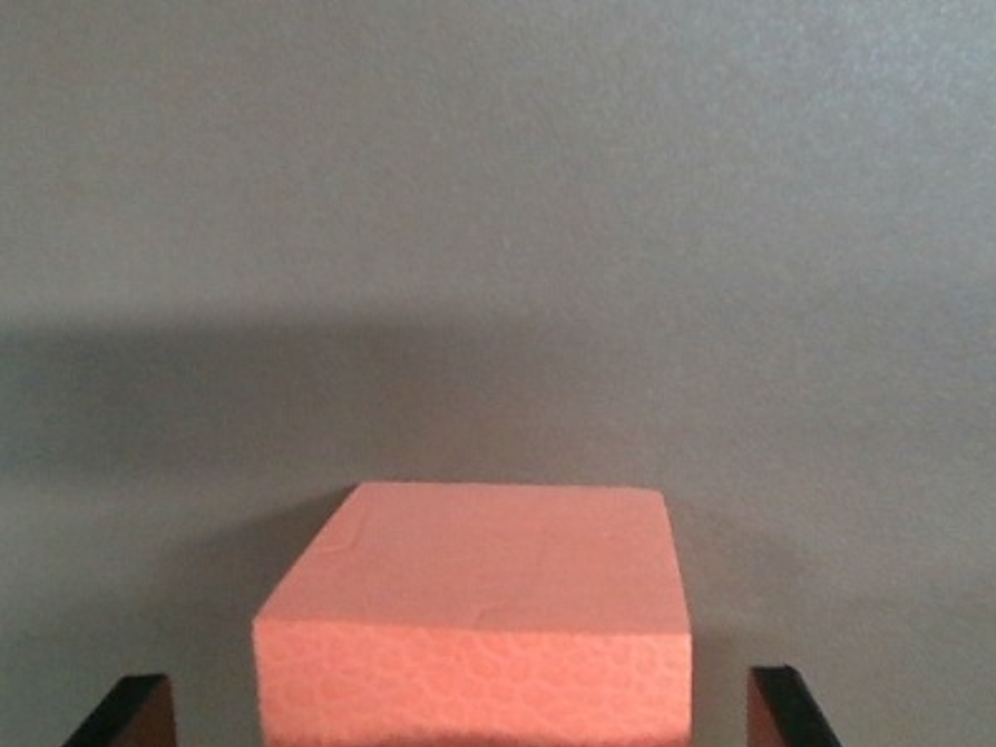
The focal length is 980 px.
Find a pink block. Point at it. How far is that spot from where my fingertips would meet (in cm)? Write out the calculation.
Where the fingertips would meet: pixel (465, 682), depth ≈ 16.4 cm
Pink block: pixel (476, 645), depth ≈ 12.6 cm
Forward = object depth − fingertip depth = 12.6 − 16.4 = -3.8 cm
Right of the fingertips ≈ 0.4 cm
Down from the fingertips ≈ -1.9 cm
Straight-line distance = √(forward² + right² + down²) = √((-3.8)² + 0.4² + (-1.9)²) = 4.3 cm
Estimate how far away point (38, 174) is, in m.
0.18
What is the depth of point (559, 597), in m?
0.14
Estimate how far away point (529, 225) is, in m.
0.18
